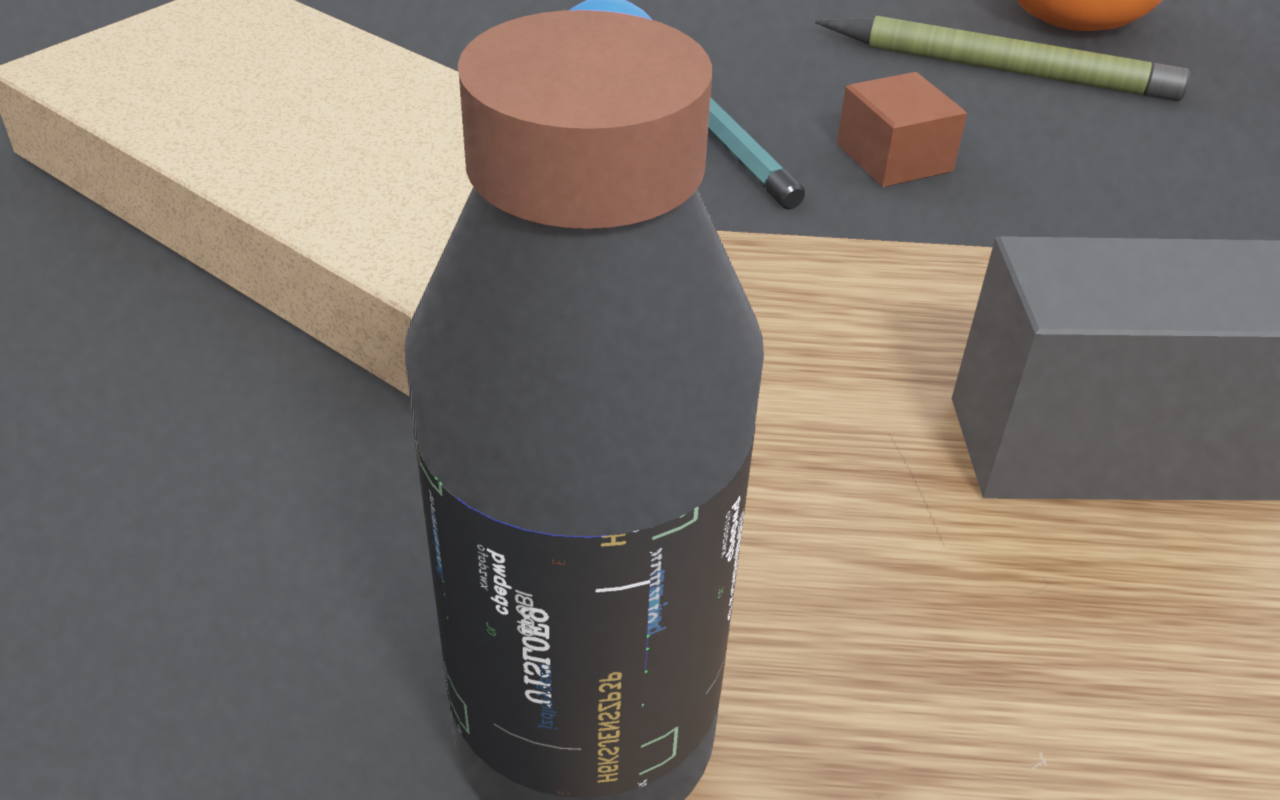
(1) The block at (900, 128) vs the marker at (1017, 56), which is nearer the lens? Tell me briefly.
Solution: Closer: the block
(2) Please estimate how far the marker at (1017, 56) lies from the bottle at (584, 415). Tell me briefly.
Solution: Looks like 35 cm.
(3) Pixel (1123, 268) — depth? Tell me briefly.
Solution: Looks like 26 cm.
